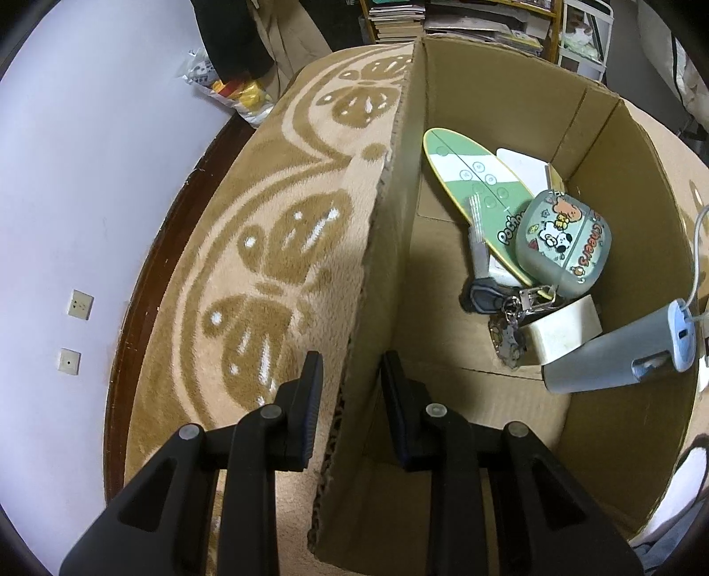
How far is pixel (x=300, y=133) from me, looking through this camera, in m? Looks like 0.277 m.
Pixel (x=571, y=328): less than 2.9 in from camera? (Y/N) N.
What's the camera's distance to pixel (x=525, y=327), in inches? It's roughly 4.8 in from the lens.
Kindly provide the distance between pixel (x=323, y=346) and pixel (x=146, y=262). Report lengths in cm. 97.4 cm
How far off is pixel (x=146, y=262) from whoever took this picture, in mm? Close to 802 mm.
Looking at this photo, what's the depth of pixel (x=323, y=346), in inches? Approximately 7.3 in.
